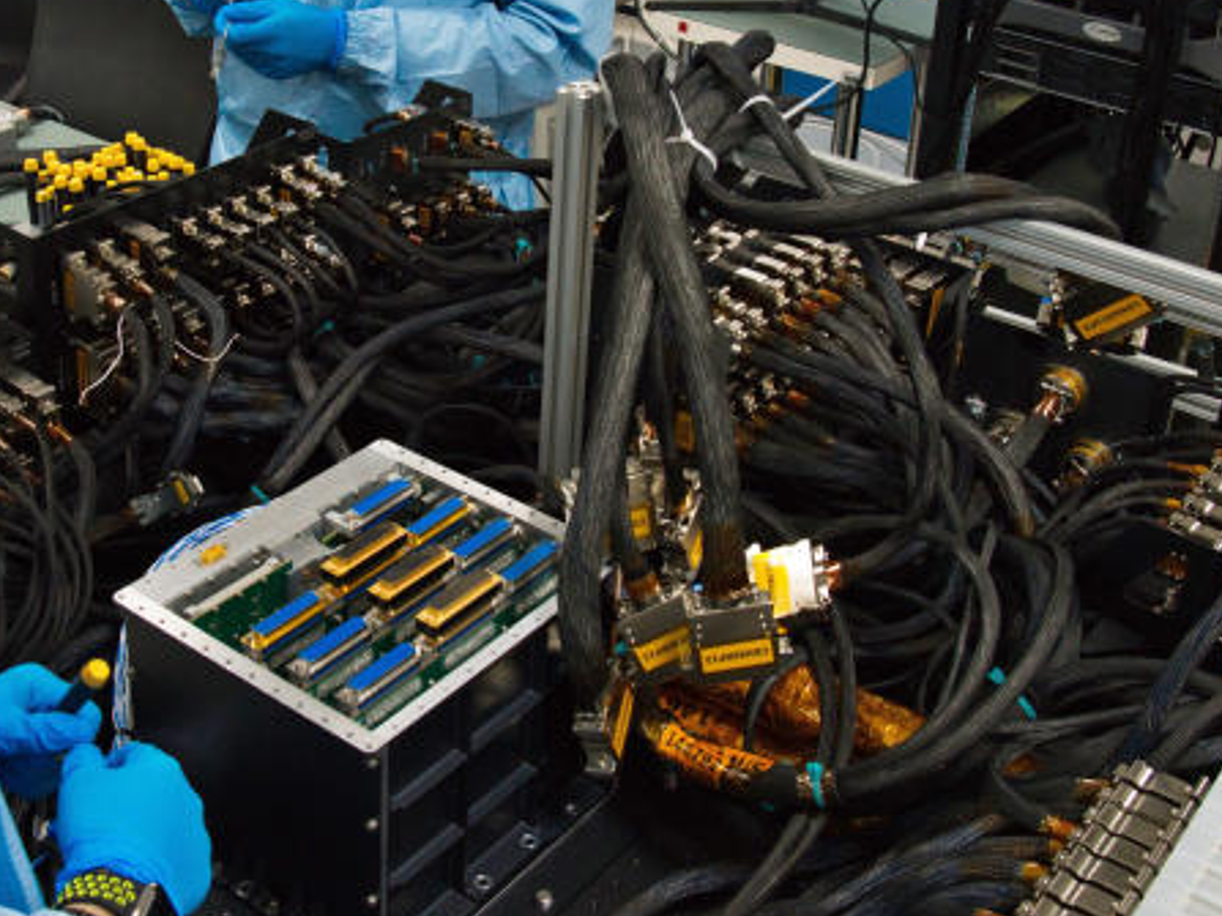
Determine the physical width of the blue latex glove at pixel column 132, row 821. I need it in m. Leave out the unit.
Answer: 0.100
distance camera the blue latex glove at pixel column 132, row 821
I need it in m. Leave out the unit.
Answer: 1.094
